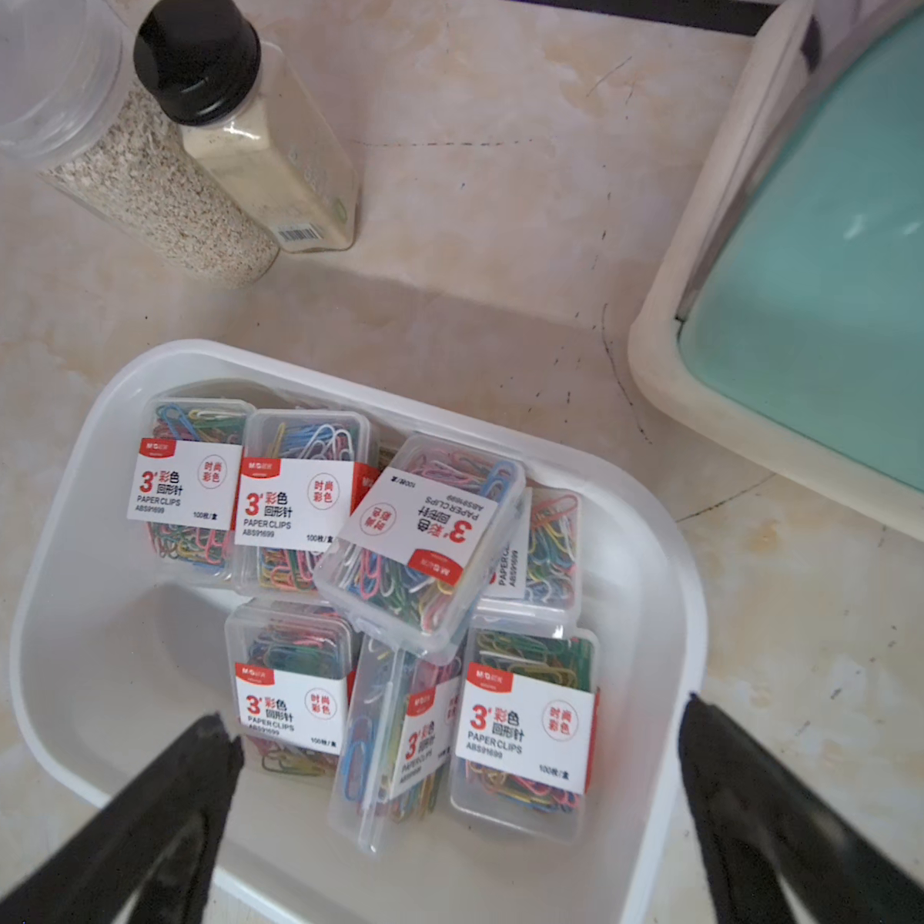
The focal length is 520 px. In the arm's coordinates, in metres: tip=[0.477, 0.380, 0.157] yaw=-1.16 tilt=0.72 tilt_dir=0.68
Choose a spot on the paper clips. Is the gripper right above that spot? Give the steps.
Paper clips: at (424, 544)
Going straight down, the gripper lands at: (524, 653)
Error right in the picture ~ -0.028 m
Error up in the picture ~ 0.036 m
Picture right, in the arm's axes = (cos(yaw), sin(yaw)) = (cos(-1.16), sin(-1.16)) = (0.399, -0.917)
Picture up, in the arm's axes = (-sin(yaw), cos(yaw)) = (0.917, 0.399)
Move = error right * picture right + error up * picture up = -0.028 * (0.399, -0.917) + 0.036 * (0.917, 0.399) = (0.022, 0.040) m
New position = tip + move = (0.477, 0.380) + (0.022, 0.040) = (0.499, 0.420) m
Length of the move = sqrt(0.022**2 + 0.040**2) = 0.046 m
Lined up (within 0.02 m)? 0.046 >= 0.02, so no
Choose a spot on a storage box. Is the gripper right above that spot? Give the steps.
Storage box: at (55, 607)
Going straight down, the gripper lands at: (524, 653)
Error right in the picture ~ -0.191 m
Error up in the picture ~ 0.013 m
Picture right, in the arm's axes = (cos(yaw), sin(yaw)) = (cos(-1.16), sin(-1.16)) = (0.399, -0.917)
Picture up, in the arm's axes = (-sin(yaw), cos(yaw)) = (0.917, 0.399)
Move = error right * picture right + error up * picture up = -0.191 * (0.399, -0.917) + 0.013 * (0.917, 0.399) = (-0.064, 0.180) m
New position = tip + move = (0.477, 0.380) + (-0.064, 0.180) = (0.413, 0.560) m
Length of the move = sqrt((-0.064)**2 + 0.180**2) = 0.191 m
Lined up (within 0.02 m)? 0.191 >= 0.02, so no
